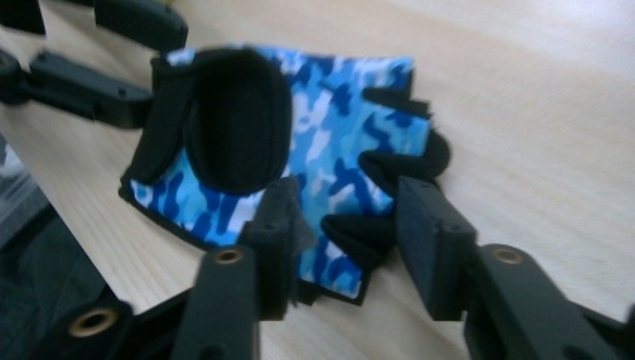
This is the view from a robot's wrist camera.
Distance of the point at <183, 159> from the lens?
12.3 centimetres
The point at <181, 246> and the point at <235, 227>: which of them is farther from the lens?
The point at <181, 246>
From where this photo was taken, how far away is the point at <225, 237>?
10.3 centimetres
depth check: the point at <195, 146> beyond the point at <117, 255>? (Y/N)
N
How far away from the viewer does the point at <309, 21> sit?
17.8 centimetres
